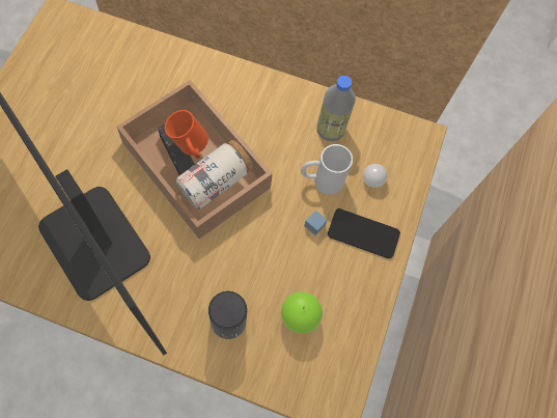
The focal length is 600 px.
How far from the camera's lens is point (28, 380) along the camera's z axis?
5.830ft

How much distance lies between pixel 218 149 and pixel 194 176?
0.262 ft

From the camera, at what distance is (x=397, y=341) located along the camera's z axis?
6.225ft

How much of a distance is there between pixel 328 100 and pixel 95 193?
54.7cm

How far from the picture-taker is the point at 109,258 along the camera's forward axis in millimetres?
1262

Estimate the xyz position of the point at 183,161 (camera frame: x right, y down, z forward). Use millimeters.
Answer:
(-211, -105, 1320)

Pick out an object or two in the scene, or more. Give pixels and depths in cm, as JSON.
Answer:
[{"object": "monitor", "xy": [64, 231], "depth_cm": 127.8}, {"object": "mug", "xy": [191, 138], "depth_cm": 126.1}, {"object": "phone", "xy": [364, 233], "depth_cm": 132.4}]

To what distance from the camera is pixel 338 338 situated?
48.90 inches

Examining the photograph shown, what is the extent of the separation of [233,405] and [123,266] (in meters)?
0.732

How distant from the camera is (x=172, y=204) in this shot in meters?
1.318

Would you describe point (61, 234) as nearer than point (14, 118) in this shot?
No

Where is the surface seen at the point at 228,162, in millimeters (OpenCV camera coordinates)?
(-103, -96, 1230)

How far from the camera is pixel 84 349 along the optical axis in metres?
1.823

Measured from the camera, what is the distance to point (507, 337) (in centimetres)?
104.2

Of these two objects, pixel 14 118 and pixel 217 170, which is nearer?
pixel 14 118

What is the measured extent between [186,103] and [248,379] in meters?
0.648

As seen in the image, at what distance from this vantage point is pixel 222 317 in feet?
3.712
